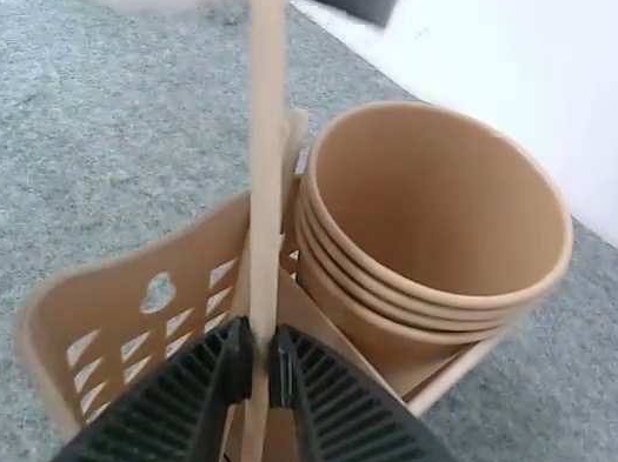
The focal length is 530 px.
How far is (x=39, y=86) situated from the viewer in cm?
42.2

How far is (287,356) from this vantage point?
11.3 cm

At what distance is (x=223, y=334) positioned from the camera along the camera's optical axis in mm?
120

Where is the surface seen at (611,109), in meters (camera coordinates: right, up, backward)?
(0.221, 0.089, -0.403)

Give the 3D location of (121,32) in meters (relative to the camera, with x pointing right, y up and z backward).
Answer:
(-0.174, 0.185, -0.490)

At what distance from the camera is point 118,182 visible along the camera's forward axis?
14.81 inches

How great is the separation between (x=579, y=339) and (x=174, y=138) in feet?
1.052

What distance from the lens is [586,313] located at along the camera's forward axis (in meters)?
0.365

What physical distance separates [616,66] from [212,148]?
30.0 cm

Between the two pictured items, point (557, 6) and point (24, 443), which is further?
point (557, 6)

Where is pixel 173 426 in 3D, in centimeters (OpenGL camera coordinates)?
(-2.3, -3.3, -9.1)

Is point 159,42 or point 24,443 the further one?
point 159,42

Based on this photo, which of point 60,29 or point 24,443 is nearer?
point 24,443

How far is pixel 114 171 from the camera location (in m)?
0.383

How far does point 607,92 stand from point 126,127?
36.2 cm

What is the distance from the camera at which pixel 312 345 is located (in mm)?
117

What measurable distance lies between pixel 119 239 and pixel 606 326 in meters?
0.322

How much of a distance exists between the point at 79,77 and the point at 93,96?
28 millimetres

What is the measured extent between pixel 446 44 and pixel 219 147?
22.6cm

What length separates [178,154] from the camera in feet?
1.344

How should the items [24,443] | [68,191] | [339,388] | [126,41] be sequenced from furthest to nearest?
[126,41] → [68,191] → [24,443] → [339,388]

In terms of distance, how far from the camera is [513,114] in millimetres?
463

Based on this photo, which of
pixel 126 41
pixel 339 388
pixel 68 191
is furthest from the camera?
pixel 126 41
